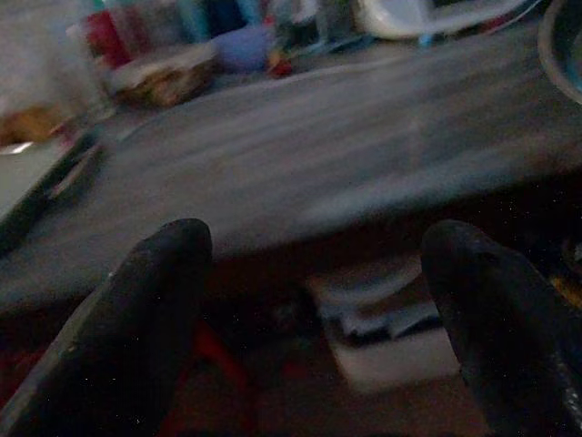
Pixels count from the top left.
From the camera, how far is pixel x=515, y=301?
(A) 6 centimetres
(B) 3 centimetres
Answer: A
From the camera, how far is pixel x=279, y=388?
(A) 88 centimetres
(B) 49 centimetres
(C) 15 centimetres
(D) 27 centimetres
Answer: A
From the camera, how far is pixel x=286, y=13?
(A) 45 centimetres
(B) 69 centimetres
Answer: B
From the camera, how far is pixel x=98, y=299?
(A) 6 centimetres
(B) 19 centimetres
(C) 9 centimetres
(D) 13 centimetres
Answer: A
From the camera, how far is pixel x=127, y=52?
(A) 60 centimetres
(B) 33 centimetres
(C) 111 centimetres
Answer: A
From the camera, how far is pixel x=92, y=97?
(A) 111 centimetres
(B) 205 centimetres
(C) 60 centimetres
Answer: C
Quick one: depth of pixel x=126, y=235?
(A) 27 centimetres
(B) 16 centimetres
(C) 45 centimetres
(D) 76 centimetres
Answer: A
Find the distance between pixel x=126, y=235 and pixel x=279, y=388.
(A) 113 centimetres
(B) 47 centimetres
(C) 73 centimetres
(D) 31 centimetres
Answer: C
